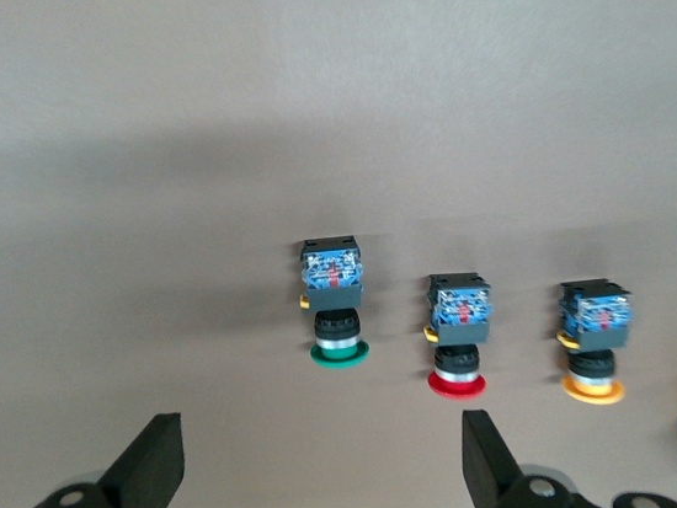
Query: Which of the two, the green button located at (332, 298) or pixel (313, 466), is further from the camera?
Result: Given the green button located at (332, 298) and pixel (313, 466), the farther one from the lens is pixel (313, 466).
Query: What's the camera's distance to pixel (293, 130) in centimeters? A rough figure will do.
Result: The distance between the lens and pixel (293, 130) is 28 centimetres.
Query: Distance of pixel (52, 480) from the lens in centimeters? A rough figure will do.
Result: Judging by eye, pixel (52, 480) is 36 centimetres from the camera.
Query: how far behind pixel (180, 164), depth-wise, is pixel (272, 484) in centimeters? A rough figure will do.
Result: The extra depth of pixel (272, 484) over pixel (180, 164) is 8 centimetres.
